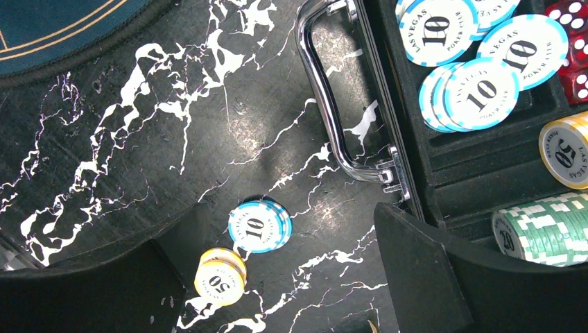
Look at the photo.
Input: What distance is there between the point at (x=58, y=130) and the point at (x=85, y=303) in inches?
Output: 8.6
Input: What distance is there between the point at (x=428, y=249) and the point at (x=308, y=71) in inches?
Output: 5.3
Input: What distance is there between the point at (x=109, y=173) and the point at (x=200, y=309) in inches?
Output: 5.3
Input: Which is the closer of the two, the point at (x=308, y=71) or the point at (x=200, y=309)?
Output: point at (x=308, y=71)
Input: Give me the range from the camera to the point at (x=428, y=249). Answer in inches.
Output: 3.5
